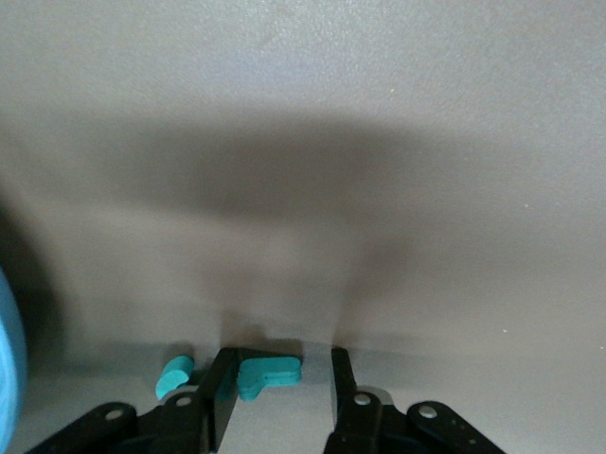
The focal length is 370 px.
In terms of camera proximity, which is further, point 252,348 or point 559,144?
point 252,348

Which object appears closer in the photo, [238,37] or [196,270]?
[238,37]

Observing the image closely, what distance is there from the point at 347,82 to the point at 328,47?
0.012 meters

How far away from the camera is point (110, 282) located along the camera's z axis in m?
0.139

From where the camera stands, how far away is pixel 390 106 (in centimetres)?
11.8

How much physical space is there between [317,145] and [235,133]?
0.027 m

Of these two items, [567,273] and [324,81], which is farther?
[567,273]

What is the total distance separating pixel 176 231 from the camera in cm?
13.3

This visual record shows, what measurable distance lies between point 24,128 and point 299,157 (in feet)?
0.295

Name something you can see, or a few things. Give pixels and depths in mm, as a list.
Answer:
- teal letter (268, 372): 148 mm

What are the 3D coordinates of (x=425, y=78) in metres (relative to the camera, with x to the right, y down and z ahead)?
(0.038, -0.048, 0.115)

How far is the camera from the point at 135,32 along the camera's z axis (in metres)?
0.109

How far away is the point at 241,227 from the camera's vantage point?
132mm

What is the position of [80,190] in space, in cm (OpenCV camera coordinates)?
(-7.8, -1.4, 12.6)

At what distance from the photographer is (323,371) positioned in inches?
6.21

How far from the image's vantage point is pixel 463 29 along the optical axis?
11.0 cm

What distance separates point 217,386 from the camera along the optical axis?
130 mm

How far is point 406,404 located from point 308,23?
15.9 cm
